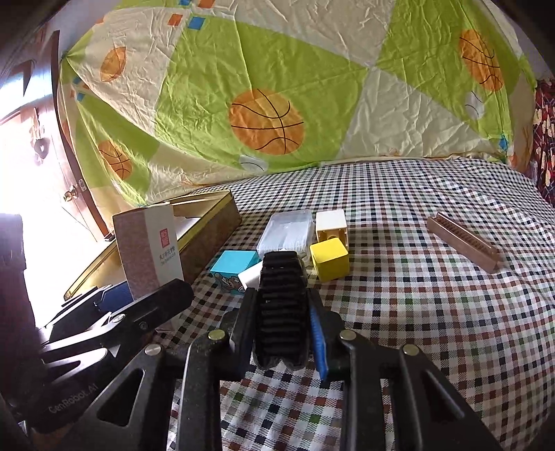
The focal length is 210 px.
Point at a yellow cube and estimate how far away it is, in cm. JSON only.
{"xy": [330, 256], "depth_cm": 18.0}
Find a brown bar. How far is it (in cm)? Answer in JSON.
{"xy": [463, 246], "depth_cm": 15.5}
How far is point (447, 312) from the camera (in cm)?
12.1
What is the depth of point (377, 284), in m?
0.17
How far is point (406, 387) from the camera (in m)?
0.05
